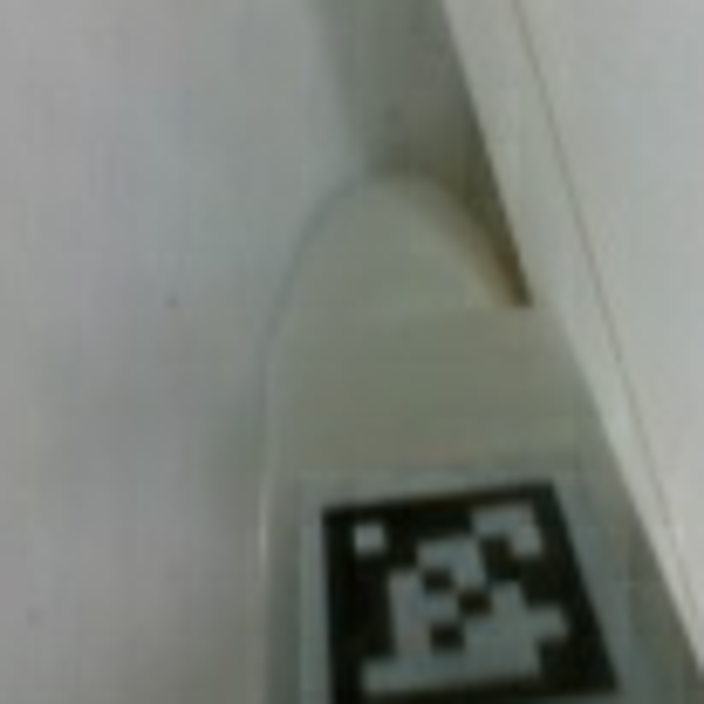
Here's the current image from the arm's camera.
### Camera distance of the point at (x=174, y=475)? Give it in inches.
5.8 inches

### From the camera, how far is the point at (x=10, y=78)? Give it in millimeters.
136 millimeters

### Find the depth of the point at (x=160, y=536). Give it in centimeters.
14.8 centimeters

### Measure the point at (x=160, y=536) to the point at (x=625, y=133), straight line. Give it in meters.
0.071 meters

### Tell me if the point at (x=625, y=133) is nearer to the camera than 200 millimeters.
yes

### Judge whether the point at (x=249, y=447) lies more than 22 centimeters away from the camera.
no

